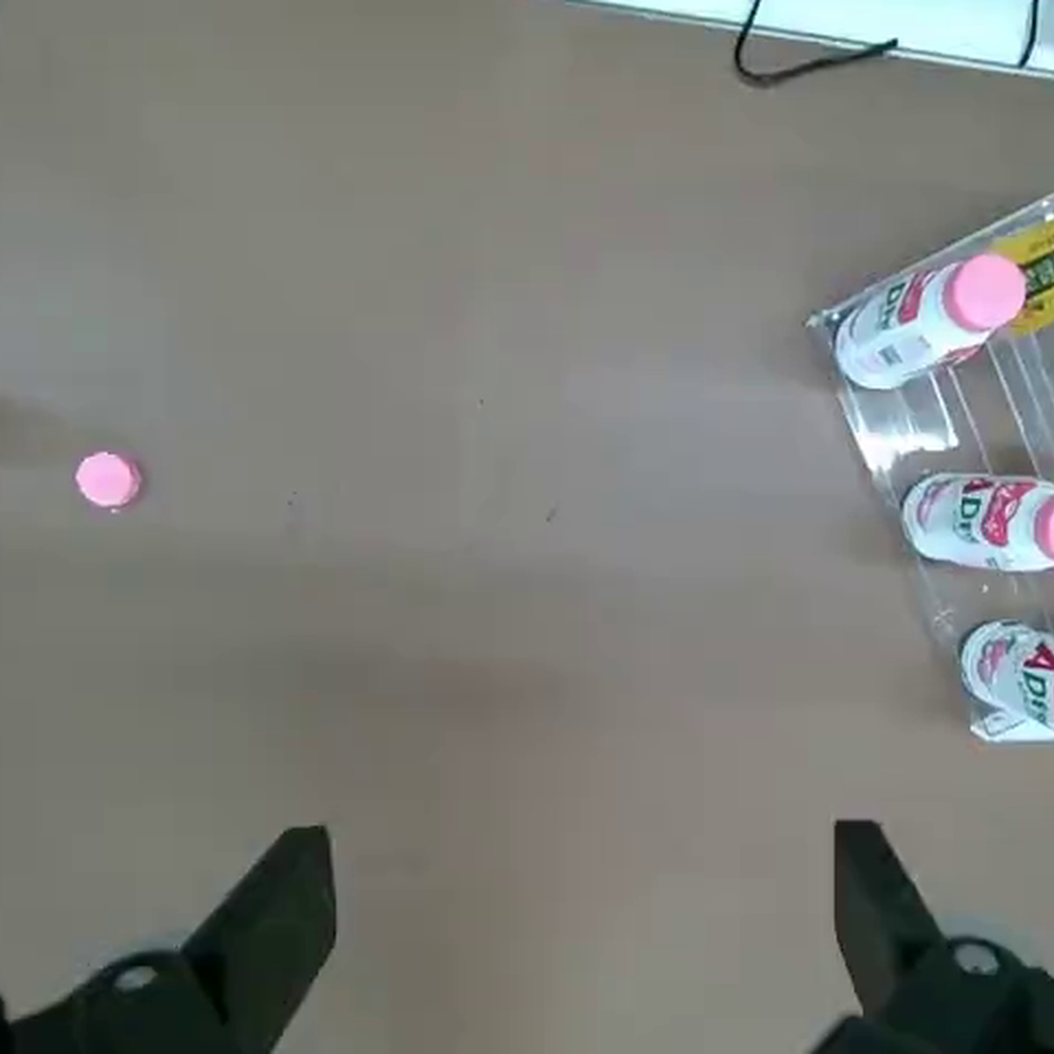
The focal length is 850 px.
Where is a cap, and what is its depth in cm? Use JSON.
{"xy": [110, 477], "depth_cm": 62.2}
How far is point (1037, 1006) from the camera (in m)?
0.092
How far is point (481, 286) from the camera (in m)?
0.631
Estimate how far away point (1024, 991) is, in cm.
9.1
